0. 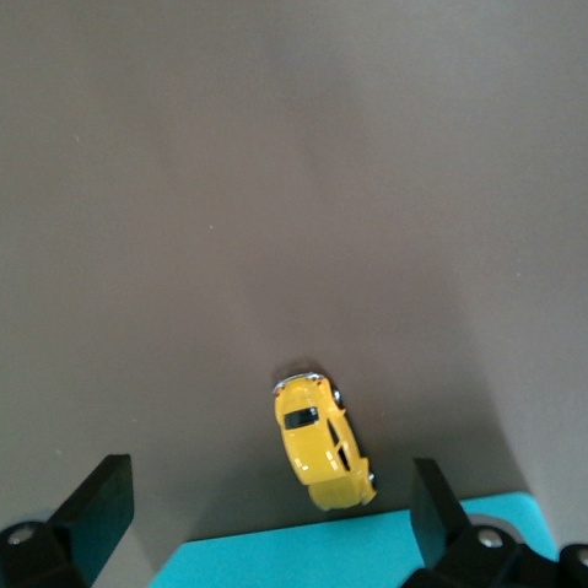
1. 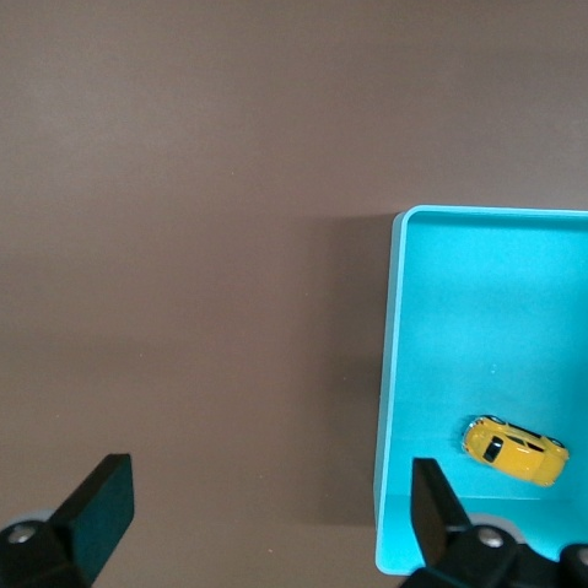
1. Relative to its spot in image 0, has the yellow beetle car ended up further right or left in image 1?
right
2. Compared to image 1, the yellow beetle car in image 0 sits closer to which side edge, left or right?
left
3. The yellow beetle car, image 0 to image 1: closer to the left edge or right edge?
right edge
